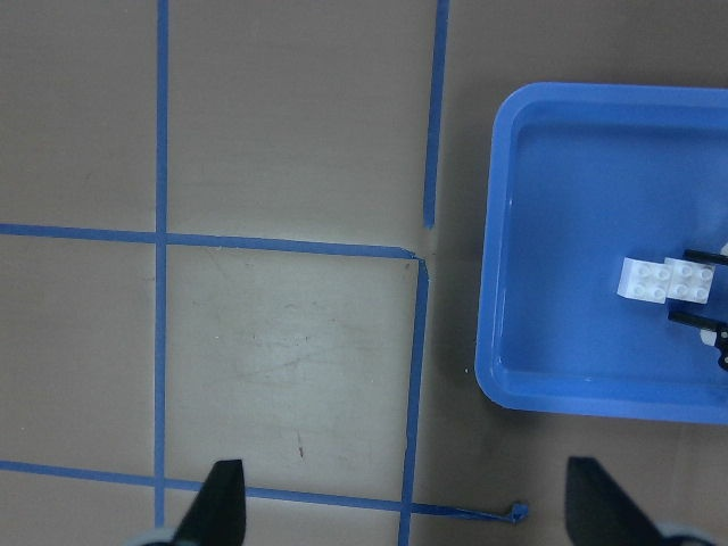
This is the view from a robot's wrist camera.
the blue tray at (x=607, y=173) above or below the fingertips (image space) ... above
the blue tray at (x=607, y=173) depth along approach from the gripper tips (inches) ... 11.7
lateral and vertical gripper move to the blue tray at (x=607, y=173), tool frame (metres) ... right by 0.188, up by 0.110
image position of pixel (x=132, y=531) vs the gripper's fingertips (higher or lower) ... lower
